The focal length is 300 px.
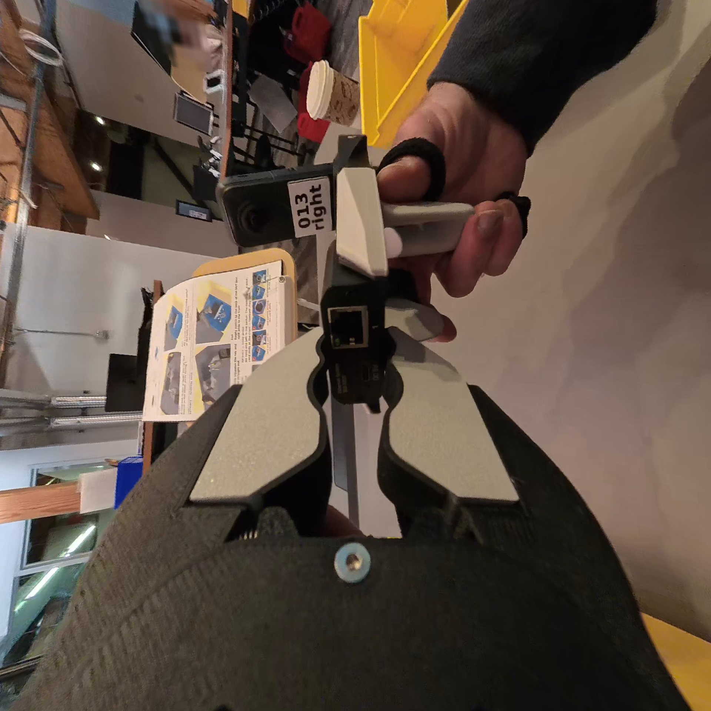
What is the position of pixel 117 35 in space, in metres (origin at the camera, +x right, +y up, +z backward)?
(-3.828, 5.153, -4.807)

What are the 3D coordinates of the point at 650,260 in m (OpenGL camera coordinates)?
(0.228, 0.073, -0.230)

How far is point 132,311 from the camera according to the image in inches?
160.65

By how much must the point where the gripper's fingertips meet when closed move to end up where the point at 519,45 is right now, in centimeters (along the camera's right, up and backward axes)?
(8.6, 15.2, -1.3)

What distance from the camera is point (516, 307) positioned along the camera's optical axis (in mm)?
326

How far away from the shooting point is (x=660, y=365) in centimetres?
22.4

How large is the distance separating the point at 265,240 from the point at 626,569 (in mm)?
381

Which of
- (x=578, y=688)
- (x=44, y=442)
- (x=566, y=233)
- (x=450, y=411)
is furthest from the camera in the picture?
(x=44, y=442)

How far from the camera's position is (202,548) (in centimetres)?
5.4

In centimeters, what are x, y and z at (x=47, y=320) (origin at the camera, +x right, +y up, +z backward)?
(-379.4, 43.1, -367.1)

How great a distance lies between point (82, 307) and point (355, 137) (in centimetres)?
514.1

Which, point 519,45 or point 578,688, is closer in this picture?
point 578,688

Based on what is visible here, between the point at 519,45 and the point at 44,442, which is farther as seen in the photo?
the point at 44,442

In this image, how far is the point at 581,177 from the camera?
273 millimetres

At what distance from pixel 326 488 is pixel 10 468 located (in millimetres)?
4511

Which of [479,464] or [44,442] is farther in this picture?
[44,442]

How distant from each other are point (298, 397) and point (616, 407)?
0.28m

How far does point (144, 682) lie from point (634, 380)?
0.32 m

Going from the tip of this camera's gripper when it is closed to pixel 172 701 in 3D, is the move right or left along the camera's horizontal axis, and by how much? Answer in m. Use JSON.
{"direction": "left", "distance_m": 0.023}

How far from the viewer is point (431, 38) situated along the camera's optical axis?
45.3 cm

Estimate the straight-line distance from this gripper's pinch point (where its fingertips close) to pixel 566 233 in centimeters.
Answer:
26.7

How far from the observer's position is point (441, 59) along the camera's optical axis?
180 mm

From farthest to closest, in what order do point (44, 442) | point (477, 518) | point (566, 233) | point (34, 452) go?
1. point (44, 442)
2. point (34, 452)
3. point (566, 233)
4. point (477, 518)

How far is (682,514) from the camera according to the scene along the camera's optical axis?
21.1 cm

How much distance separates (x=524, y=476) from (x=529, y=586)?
24mm

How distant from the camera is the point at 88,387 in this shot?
12.241ft

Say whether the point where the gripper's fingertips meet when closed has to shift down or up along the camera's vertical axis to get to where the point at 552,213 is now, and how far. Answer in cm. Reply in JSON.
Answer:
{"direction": "up", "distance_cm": 13.0}
